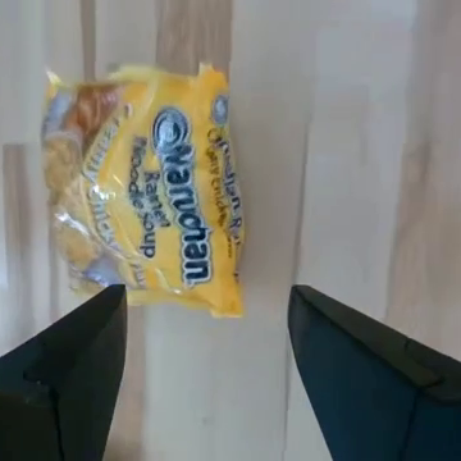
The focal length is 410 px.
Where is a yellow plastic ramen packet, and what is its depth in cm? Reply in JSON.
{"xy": [138, 161], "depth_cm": 20.4}
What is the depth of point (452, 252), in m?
0.187
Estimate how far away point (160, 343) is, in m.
0.263
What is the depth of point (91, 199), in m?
0.217
